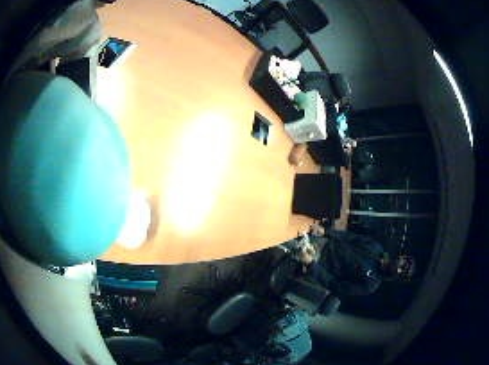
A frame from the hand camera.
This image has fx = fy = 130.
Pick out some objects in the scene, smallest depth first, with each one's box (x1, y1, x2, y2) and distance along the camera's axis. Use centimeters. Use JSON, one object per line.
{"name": "white round object", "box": [116, 191, 150, 249], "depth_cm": 27.1}
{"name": "white tissue box", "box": [285, 91, 328, 143], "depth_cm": 65.8}
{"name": "small black tablet", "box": [251, 113, 270, 145], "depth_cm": 66.7}

